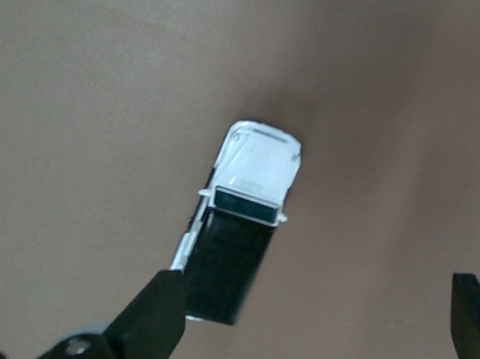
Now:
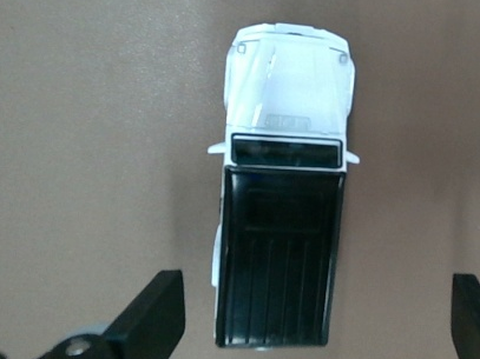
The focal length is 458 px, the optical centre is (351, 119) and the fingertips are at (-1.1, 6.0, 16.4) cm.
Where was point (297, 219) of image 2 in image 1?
[241, 247]
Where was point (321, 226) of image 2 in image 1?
[254, 254]
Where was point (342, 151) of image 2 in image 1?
[277, 212]
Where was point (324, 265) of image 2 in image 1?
[248, 276]
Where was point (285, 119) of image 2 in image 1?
[249, 185]
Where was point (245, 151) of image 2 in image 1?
[222, 199]
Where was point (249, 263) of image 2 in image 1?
[205, 266]
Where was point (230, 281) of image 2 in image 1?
[190, 274]
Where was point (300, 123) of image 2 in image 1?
[257, 189]
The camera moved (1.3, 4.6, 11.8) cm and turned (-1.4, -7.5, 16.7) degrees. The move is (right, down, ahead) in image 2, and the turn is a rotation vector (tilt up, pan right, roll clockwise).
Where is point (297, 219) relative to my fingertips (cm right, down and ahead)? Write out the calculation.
Same point in image 1: (241, 247)
Lens distortion: small
Without the rotation = (241, 247) rotated by (1.4, 7.5, -16.7) degrees = (341, 250)
Shift in x = 341 - 297 = 44 px
Pixels from centre = 341 - 351 = -10 px
Depth = (focal length * move right - pixels from centre * move ahead) / shift = (458 * 1.3 - (-10) * 11.8) / 44 = (595.4 - (-118)) / 44 = 713.4 / 44 = 16.2 cm
Right of the camera = (x - centre x) * depth / focal length = (297 - 351) * 16.2 / 458 = -1.9 cm
Down from the camera = (y - centre y) * depth / focal length = (219 - 119) * 16.2 / 458 = 3.5 cm
Offset = (right, down, depth) - fingertips = (-1.9, 3.5, 16.2) - (-1.1, 6.0, 16.4) = (-0.8, -2.5, -0.2) cm
Between the fingers? no
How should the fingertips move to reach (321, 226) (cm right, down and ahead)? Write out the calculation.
Same point in image 1: (254, 254)
Lens distortion: small
Without the rotation = (254, 254) rotated by (1.4, 7.5, -16.7) degrees = (355, 253)
Shift in x = 355 - 321 = 34 px
Pixels from centre = 355 - 351 = 4 px
Depth = (focal length * move right - pixels from centre * move ahead) / shift = (458 * 1.3 - 4 * 11.8) / 34 = (595.4 - 47.2) / 34 = 548.2 / 34 = 16.1 cm
Right of the camera = (x - centre x) * depth / focal length = (321 - 351) * 16.1 / 458 = -1.1 cm
Down from the camera = (y - centre y) * depth / focal length = (226 - 119) * 16.1 / 458 = 3.8 cm
Offset = (right, down, depth) - fingertips = (-1.1, 3.8, 16.1) - (-1.1, 6.0, 16.4) = (0.0, -2.2, -0.3) cm
Between the fingers? no
